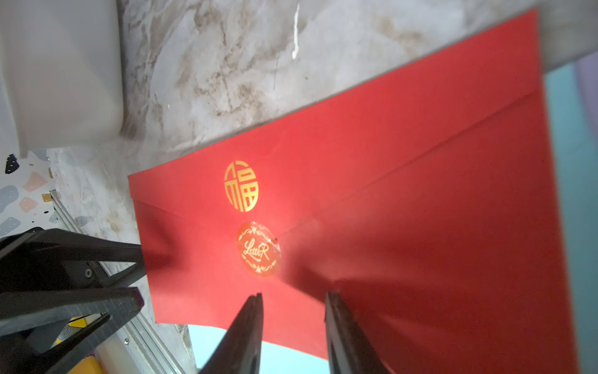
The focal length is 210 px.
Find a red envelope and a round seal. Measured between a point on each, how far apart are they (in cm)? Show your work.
Red envelope: at (405, 194), depth ≈ 7.0 cm
Round seal: at (259, 249), depth ≈ 11.3 cm
Gap in the image plane ≈ 6.3 cm
Depth gap = 11.3 - 7.0 = 4.3 cm
Total distance = sqrt(gap in the image plane^2 + depth gap^2) = sqrt(6.3^2 + 4.3^2) = 7.6 cm
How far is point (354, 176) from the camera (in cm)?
7.9
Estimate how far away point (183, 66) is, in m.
0.131
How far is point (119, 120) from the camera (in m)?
0.187
